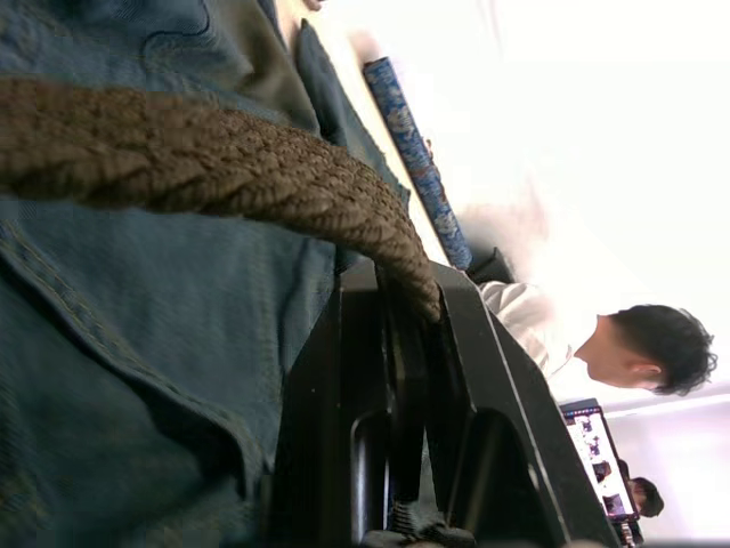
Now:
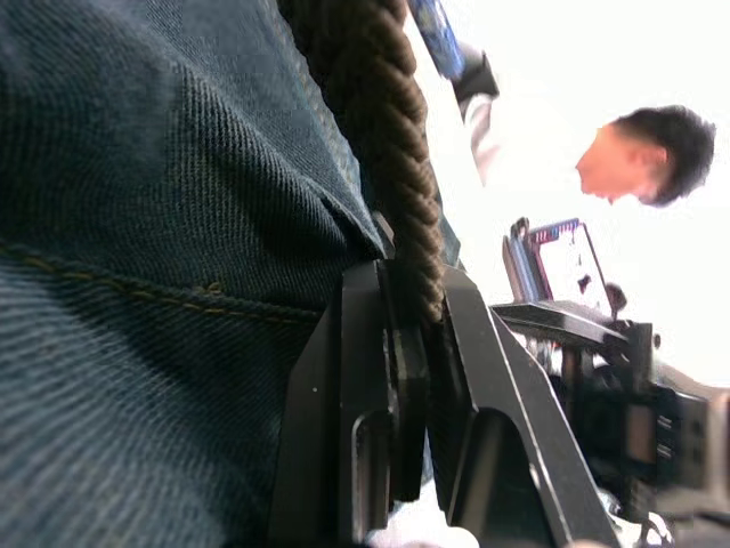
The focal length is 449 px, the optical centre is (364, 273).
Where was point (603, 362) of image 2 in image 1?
hidden
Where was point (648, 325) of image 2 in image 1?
hidden
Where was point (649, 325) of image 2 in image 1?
hidden
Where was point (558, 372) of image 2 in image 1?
hidden
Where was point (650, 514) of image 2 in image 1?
out of view
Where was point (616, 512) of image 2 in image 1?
out of view
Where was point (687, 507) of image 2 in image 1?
out of view
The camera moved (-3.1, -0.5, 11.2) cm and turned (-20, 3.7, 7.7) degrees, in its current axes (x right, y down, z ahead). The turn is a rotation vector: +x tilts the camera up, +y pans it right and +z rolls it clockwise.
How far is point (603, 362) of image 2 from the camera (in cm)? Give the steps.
Same point in image 1: hidden, so can't triangulate
Depth ≈ 17.3 cm
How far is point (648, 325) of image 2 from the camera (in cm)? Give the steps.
Same point in image 1: hidden, so can't triangulate
Depth ≈ 17.1 cm
